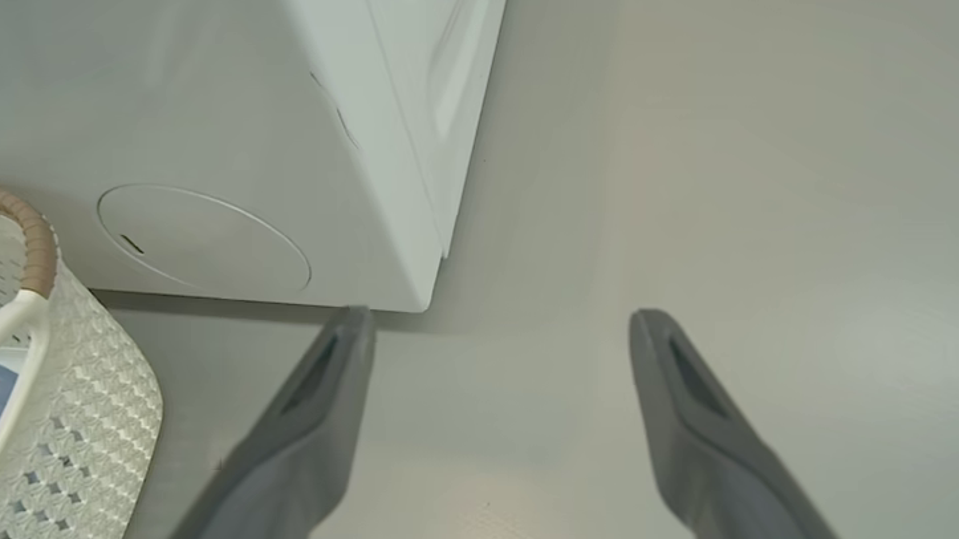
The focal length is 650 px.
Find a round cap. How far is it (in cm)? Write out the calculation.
Position in the image: (203, 240)
Endpoints: (97, 217), (311, 276)
Apparent size = √((311 − 97)² + (276 − 217)²) = 222 px
True size ≈ 10.8 cm
Distance = focal length × true size ÷ apparent size = 650 × 10.8 ÷ 222 = 31.6 cm
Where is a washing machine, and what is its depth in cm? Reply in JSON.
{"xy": [317, 55], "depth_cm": 22.0}
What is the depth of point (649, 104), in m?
0.470
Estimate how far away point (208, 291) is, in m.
0.375
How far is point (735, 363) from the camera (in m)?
0.351
